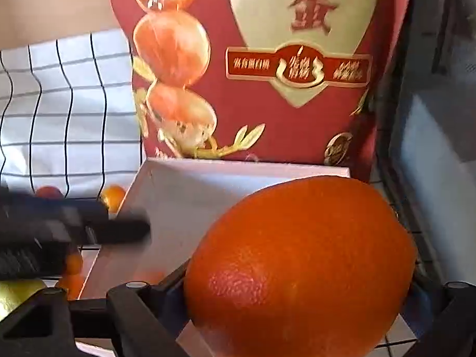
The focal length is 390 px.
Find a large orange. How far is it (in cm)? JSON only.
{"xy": [299, 275], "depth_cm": 9.1}
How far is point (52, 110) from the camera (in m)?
0.415
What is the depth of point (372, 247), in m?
0.098
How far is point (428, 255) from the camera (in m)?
0.317
